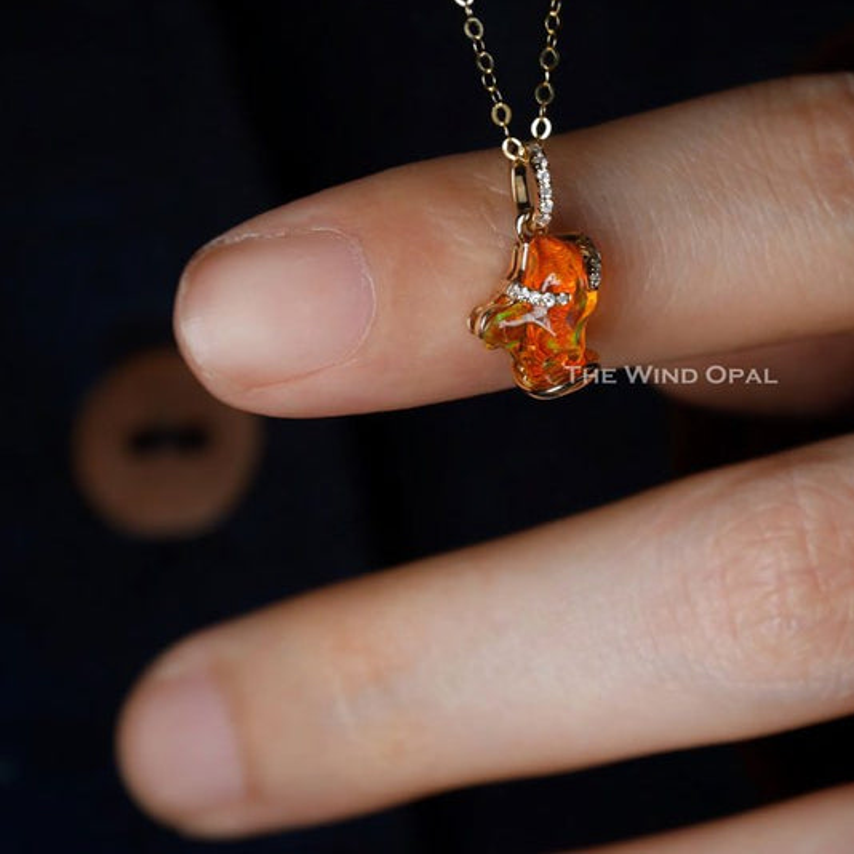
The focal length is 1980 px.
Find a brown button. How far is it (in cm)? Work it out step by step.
Position in the image: (162, 450)
Endpoints: (90, 389), (232, 509)
Size in the image = √((232 − 90)² + (509 − 389)²) = 186 px
Real size ≈ 1.6 cm
Depth = focal length × real size / size in the image = 1980 × 1.6 / 186 = 17.0 cm
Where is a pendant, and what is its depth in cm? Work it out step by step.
Position in the image: (544, 293)
Endpoints: (534, 143), (547, 395)
Size in the image = √((547 − 534)² + (395 − 143)²) = 252 px
Real size ≈ 1.7 cm
Depth = focal length × real size / size in the image = 1980 × 1.7 / 252 = 13.4 cm
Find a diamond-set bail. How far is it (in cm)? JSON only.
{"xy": [539, 195], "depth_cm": 13.6}
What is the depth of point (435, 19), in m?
0.16
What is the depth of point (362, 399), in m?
0.14
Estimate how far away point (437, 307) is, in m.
0.14
